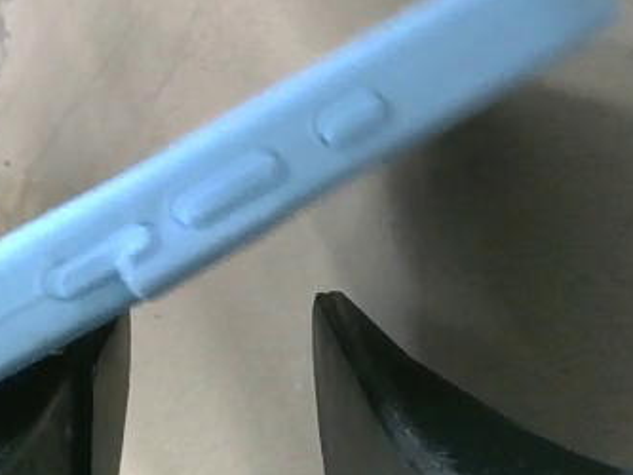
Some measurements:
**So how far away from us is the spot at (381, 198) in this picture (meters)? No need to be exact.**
0.17

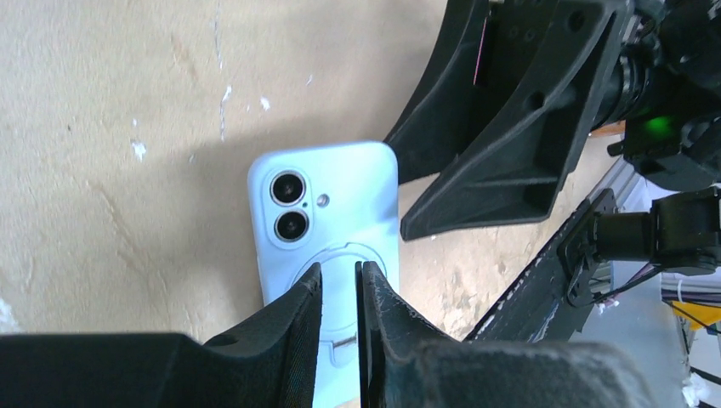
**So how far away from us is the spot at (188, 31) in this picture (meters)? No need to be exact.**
0.19

